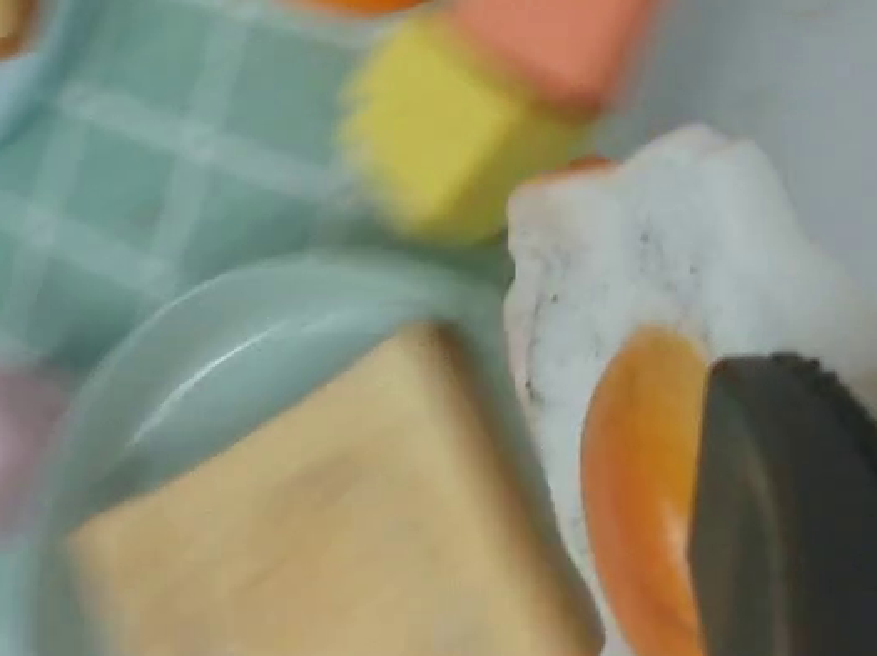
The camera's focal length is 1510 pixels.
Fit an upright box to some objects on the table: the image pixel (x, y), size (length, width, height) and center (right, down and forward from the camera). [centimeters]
1. yellow block: [441, 141], [3.9, 3.8, 3.6], [0.6, -4.2, 33.4] cm

